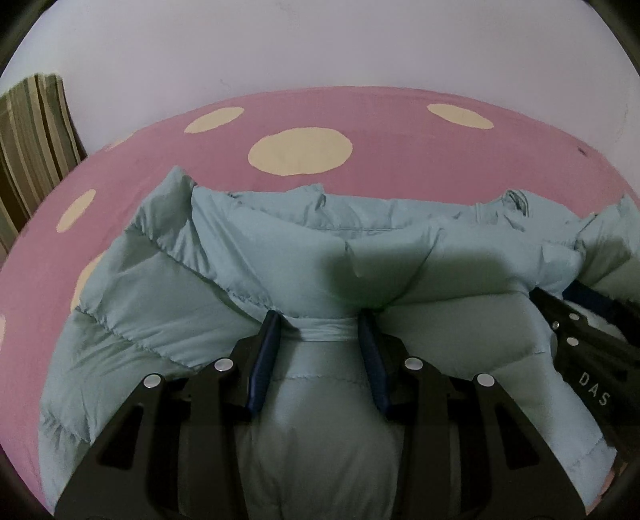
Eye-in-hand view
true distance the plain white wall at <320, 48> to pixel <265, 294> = 0.489 meters.
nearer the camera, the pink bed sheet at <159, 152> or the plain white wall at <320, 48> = The pink bed sheet.
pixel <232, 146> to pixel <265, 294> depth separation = 0.147 meters.
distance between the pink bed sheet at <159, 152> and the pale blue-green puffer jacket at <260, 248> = 0.336 meters.
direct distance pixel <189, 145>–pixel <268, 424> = 0.352 meters.
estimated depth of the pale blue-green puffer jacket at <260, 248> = 0.107 meters.
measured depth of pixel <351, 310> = 0.104 meters.
